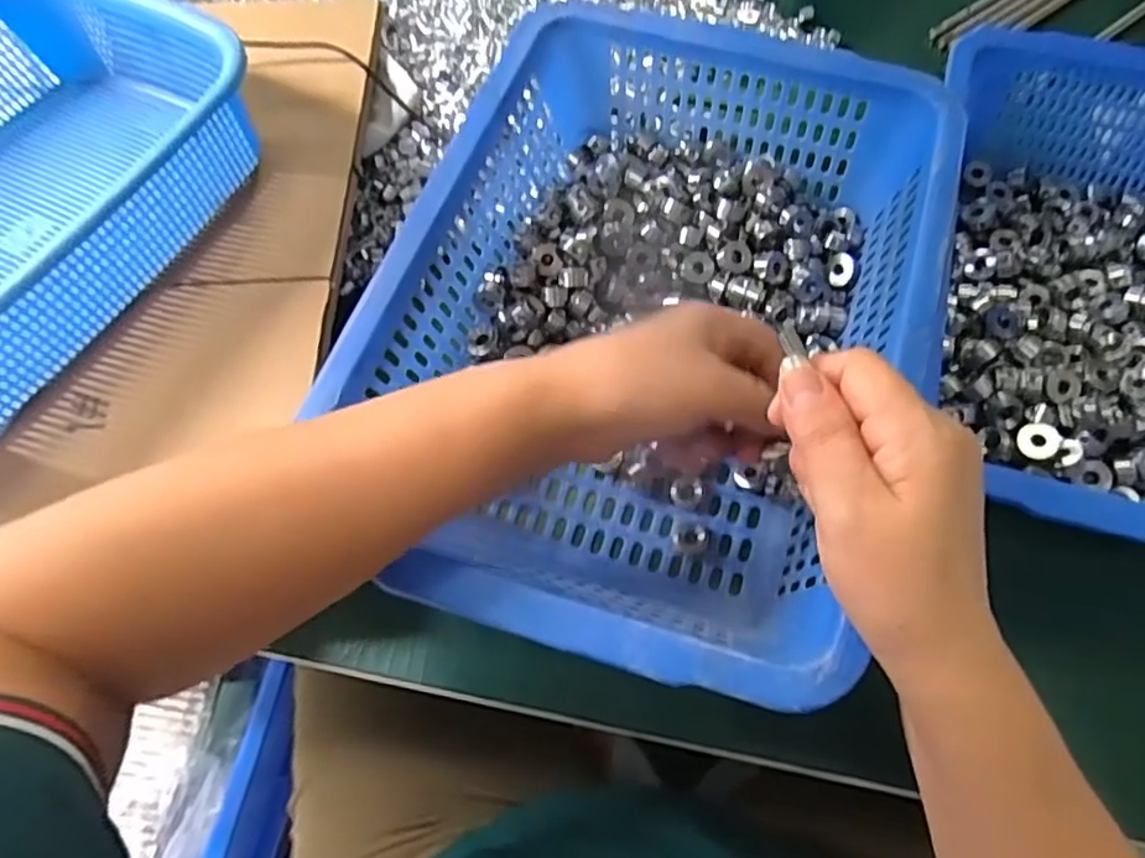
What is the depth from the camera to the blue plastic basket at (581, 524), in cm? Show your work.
Edges: (721, 27), (567, 652)
Physical size parallel to the image plane ≈ 37.0 cm
Size in pixels = √((721 − 567)² + (652 − 27)²) = 644 px
Focal length ≈ 710 px
Distance from the camera = focal length × physical size ÷ size in pixels = 710 × 37.0 ÷ 644 = 40.8 cm
